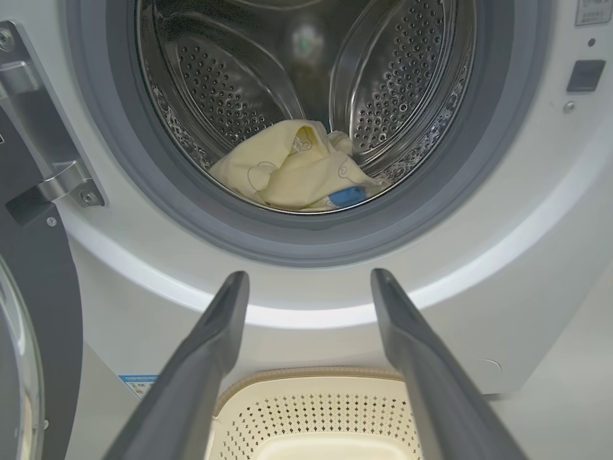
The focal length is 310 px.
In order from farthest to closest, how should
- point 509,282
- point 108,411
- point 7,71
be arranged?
point 108,411 > point 509,282 > point 7,71

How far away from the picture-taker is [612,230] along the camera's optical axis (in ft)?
0.898

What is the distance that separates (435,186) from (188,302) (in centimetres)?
27.4

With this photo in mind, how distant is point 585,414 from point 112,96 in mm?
848

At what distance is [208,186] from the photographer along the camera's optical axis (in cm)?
30.4

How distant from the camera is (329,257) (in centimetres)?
33.2

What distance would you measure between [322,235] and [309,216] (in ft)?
0.077

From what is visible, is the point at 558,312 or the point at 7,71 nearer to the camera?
the point at 7,71

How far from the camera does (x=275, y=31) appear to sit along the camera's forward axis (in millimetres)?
485

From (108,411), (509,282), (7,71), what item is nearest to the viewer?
(7,71)

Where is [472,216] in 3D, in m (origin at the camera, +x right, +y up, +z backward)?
(0.157, 0.012, -0.296)

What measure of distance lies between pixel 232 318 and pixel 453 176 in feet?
0.816

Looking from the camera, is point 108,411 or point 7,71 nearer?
point 7,71

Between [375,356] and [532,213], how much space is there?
0.252 metres

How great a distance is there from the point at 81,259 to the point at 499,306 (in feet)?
1.450

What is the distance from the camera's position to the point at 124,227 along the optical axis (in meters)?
0.295

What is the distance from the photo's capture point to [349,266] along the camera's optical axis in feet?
1.106

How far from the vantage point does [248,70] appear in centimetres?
51.5

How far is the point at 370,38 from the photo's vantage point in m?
0.472

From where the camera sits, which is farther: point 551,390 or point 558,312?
point 551,390

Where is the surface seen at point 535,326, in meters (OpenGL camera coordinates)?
(0.277, -0.117, -0.366)

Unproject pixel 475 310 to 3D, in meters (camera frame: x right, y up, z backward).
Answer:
(0.193, -0.092, -0.350)

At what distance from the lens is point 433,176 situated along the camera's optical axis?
29.4 centimetres
